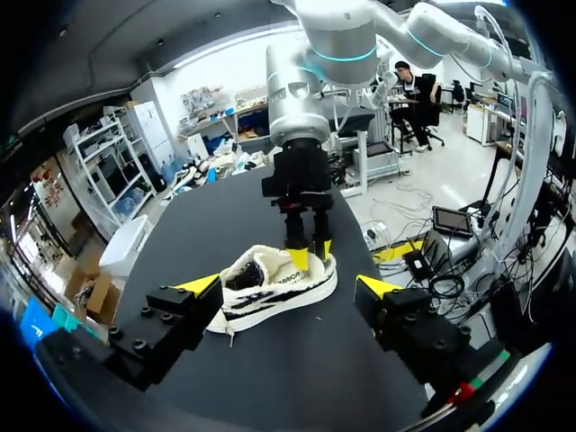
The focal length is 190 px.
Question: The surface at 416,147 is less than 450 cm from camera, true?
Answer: yes

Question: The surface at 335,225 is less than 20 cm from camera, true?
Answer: no

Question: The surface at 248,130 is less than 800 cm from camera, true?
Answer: yes

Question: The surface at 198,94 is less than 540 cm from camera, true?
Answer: yes

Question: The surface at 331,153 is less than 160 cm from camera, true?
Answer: no

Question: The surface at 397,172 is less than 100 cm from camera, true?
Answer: no

